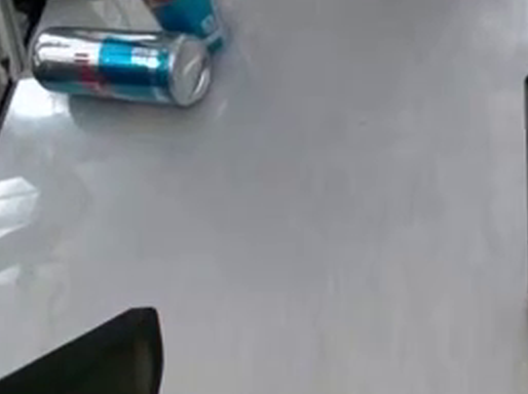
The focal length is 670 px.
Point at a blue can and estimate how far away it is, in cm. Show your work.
Location: (126, 64)
Endpoints: (117, 97), (123, 32)
Size in the image = √((123 − 117)² + (97 − 32)²) = 65 px
Real size ≈ 4.8 cm
Distance from the camera = focal length × real size / size in the image = 670 × 4.8 / 65 = 49.5 cm
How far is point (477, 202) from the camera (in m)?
0.407
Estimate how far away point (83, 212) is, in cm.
48.8
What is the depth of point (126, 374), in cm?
8.9
